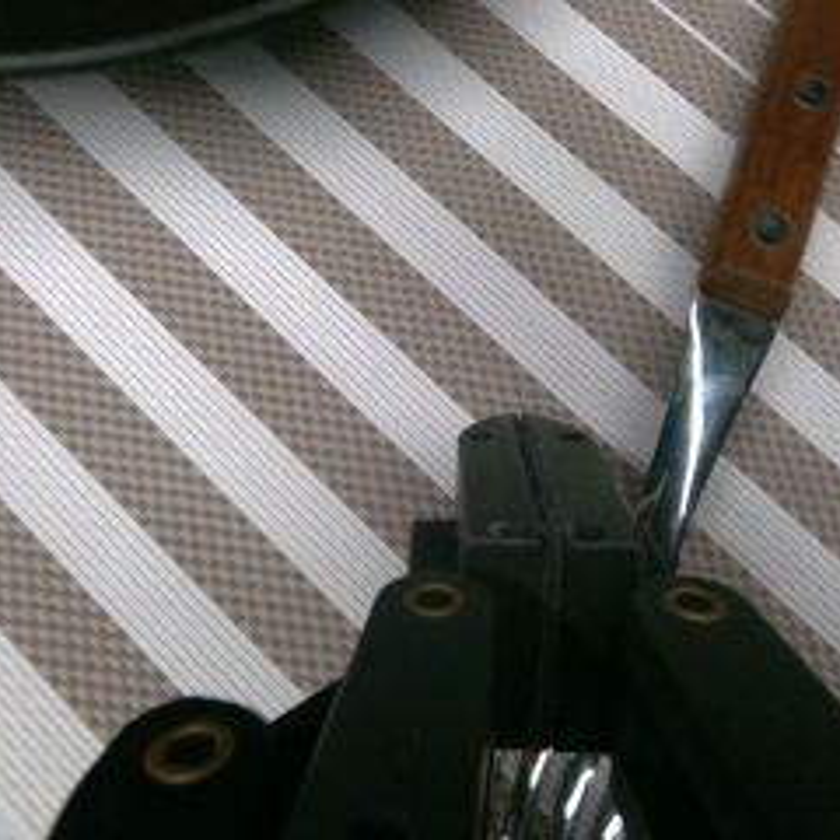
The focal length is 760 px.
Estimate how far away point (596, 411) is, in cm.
12.0
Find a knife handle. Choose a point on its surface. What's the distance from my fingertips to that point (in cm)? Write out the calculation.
Where the fingertips would meet: pixel (503, 464), depth: about 11.2 cm
Knife handle: pixel (771, 197), depth: about 10.7 cm
Ahead = object depth - fingertip depth = 10.7 - 11.2 = -0.5 cm
Right of the fingertips: about 3.7 cm
Down from the fingertips: about -3.8 cm
Total distance = sqrt(ahead^2 + right^2 + down^2) = sqrt((-0.5)^2 + 3.7^2 + (-3.8)^2) = 5.3 cm
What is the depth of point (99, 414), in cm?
11.5
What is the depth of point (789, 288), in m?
0.100
